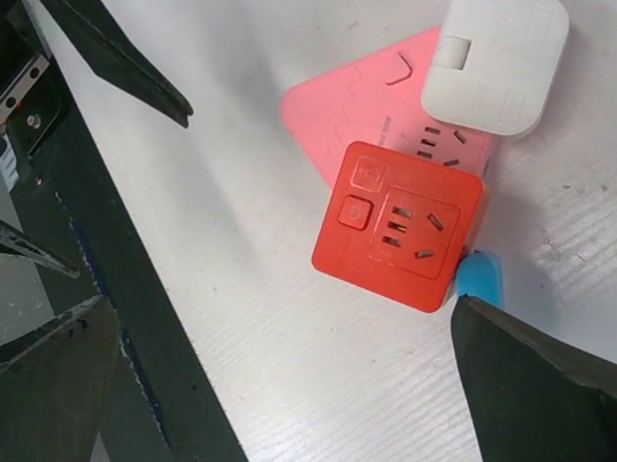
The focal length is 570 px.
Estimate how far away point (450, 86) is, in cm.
26.9
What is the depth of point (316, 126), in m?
0.31
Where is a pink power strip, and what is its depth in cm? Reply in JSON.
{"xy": [354, 105], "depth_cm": 30.4}
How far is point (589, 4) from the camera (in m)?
0.28
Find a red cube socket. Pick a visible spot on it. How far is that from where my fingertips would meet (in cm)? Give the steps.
Where the fingertips would meet: at (286, 309), depth: about 14.9 cm
Red cube socket: at (405, 209), depth: about 23.5 cm
Ahead = object depth - fingertip depth = 23.5 - 14.9 = 8.6 cm
Right of the fingertips: about 4.8 cm
Down from the fingertips: about -3.1 cm
Distance = sqrt(ahead^2 + right^2 + down^2) = sqrt(8.6^2 + 4.8^2 + (-3.1)^2) = 10.3 cm
